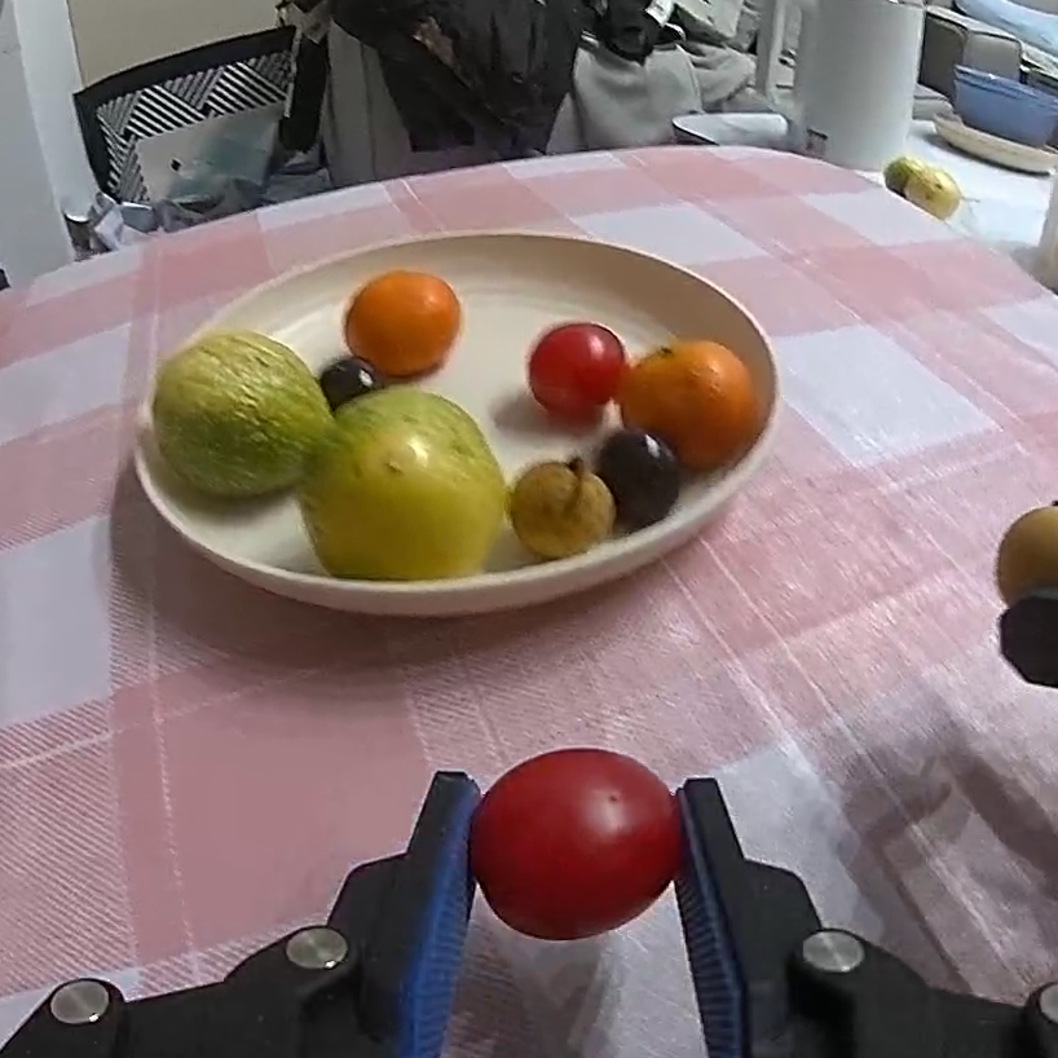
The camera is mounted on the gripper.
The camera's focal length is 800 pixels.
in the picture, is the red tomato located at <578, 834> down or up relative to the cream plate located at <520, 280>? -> Down
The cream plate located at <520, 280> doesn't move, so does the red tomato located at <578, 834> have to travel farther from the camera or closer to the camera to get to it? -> Farther
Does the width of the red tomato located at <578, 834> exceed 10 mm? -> Yep
